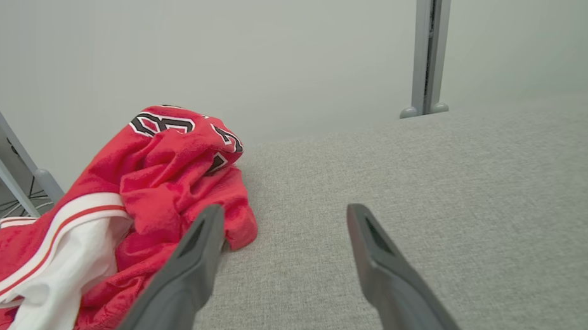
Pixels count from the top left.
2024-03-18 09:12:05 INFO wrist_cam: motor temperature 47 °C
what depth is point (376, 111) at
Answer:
about 77.0 centimeters
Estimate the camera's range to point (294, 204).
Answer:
about 28.6 centimeters
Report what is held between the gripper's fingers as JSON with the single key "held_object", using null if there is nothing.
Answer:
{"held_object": null}
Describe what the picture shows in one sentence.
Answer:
Two open gripper fingers reach over a grey fabric-like surface, with a crumpled red and white jersey with black-and-white lettering lying on the left and metal supports against a pale background.
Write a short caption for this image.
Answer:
Crumpled red jersey beside an open gripper
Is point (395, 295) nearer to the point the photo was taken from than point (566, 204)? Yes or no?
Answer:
yes
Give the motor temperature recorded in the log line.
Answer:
The recorded motor temperature is 47 °C.
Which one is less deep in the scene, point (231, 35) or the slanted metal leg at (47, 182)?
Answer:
point (231, 35)
